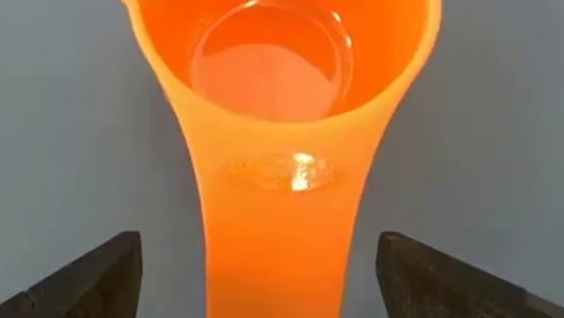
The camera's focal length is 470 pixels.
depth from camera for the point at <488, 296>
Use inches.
Approx. 3 in.
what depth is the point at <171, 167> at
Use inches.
Approx. 6 in.
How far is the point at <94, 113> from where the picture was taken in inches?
Approx. 6 in.
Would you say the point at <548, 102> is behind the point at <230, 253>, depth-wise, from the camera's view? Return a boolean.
True
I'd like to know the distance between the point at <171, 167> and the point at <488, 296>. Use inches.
Approx. 4 in.
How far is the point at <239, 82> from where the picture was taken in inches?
Approx. 6 in.
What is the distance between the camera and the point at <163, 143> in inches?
Approx. 6 in.
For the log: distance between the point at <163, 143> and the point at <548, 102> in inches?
Approx. 5 in.
